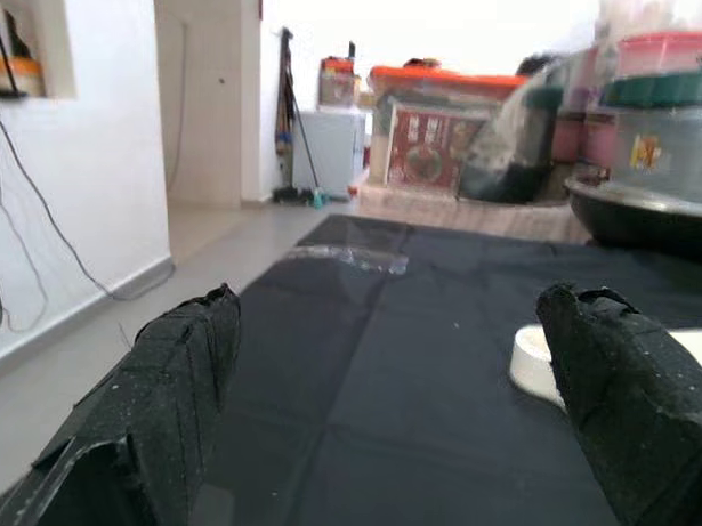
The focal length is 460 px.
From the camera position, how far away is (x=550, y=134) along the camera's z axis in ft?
3.459

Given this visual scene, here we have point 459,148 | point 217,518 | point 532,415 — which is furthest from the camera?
point 459,148

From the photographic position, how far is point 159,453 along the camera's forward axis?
66 millimetres

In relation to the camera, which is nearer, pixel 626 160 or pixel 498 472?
pixel 498 472

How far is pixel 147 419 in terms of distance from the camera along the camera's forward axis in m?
0.064

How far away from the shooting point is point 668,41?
995 mm

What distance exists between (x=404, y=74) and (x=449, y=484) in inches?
38.03

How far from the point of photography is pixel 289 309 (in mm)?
455

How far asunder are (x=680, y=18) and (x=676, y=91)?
0.664 m

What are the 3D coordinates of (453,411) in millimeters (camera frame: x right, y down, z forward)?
(73, 105, 329)

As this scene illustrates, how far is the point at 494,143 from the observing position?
1032 millimetres

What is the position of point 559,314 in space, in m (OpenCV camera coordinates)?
(0.043, 0.011, 0.096)

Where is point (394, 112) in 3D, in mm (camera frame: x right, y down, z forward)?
(101, -351, 1073)

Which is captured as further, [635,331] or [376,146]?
[376,146]

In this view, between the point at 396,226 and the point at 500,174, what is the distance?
38.7cm

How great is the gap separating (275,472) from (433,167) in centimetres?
92.7

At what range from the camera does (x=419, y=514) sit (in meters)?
0.246

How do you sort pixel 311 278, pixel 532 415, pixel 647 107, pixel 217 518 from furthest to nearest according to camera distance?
pixel 647 107 → pixel 311 278 → pixel 532 415 → pixel 217 518

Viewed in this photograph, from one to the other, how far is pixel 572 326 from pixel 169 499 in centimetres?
7.6

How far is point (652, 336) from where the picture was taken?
77 mm

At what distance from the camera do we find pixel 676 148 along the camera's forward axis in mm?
705

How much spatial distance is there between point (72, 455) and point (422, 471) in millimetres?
251

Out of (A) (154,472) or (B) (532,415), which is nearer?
(A) (154,472)
